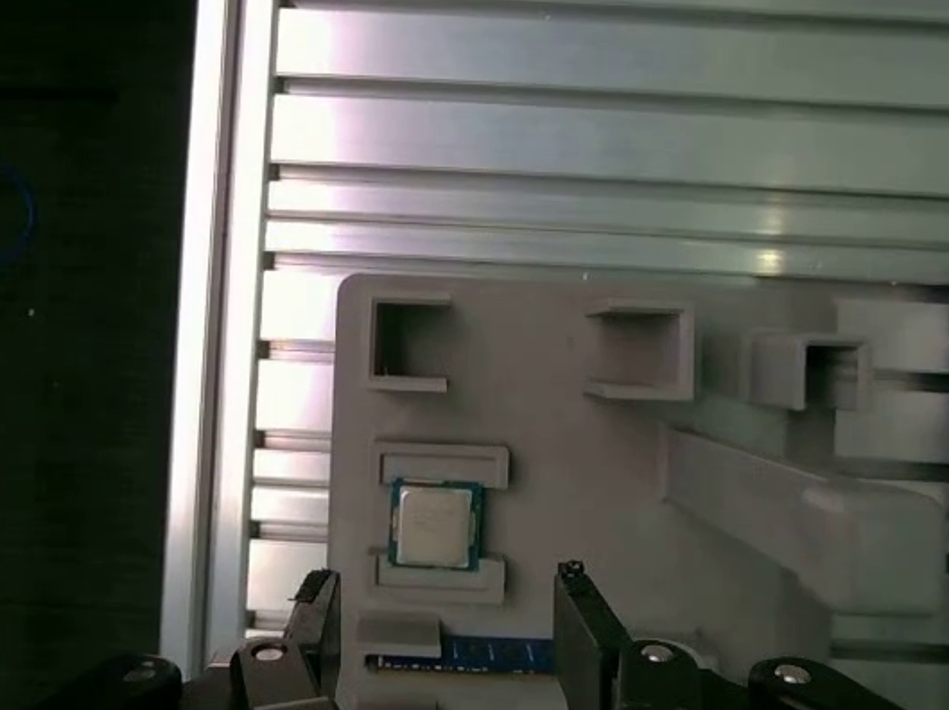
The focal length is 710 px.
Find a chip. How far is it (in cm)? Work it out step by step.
Location: (436, 515)
Edges: (392, 522), (479, 527)
Apparent size = sqrt((479 - 392)**2 + (527 - 522)**2) = 87 px
Physical size ~ 3.6 cm
Distance = focal length * physical size / apparent size = 710 * 3.6 / 87 = 29.4 cm
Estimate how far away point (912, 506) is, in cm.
16.7
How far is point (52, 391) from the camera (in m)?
1.166
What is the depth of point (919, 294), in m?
0.314
